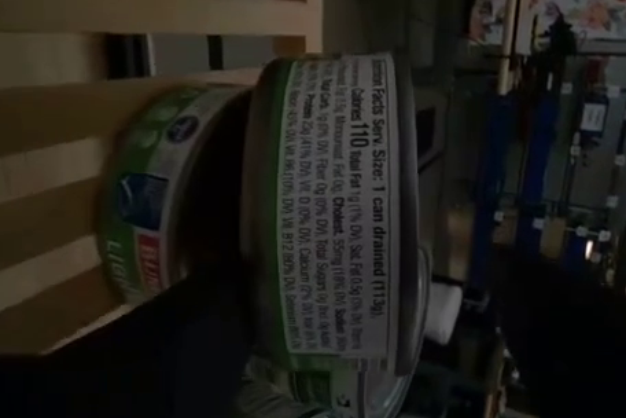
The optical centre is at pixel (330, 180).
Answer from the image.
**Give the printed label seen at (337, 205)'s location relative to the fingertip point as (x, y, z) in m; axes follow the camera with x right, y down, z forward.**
(-0.010, -0.014, -0.018)

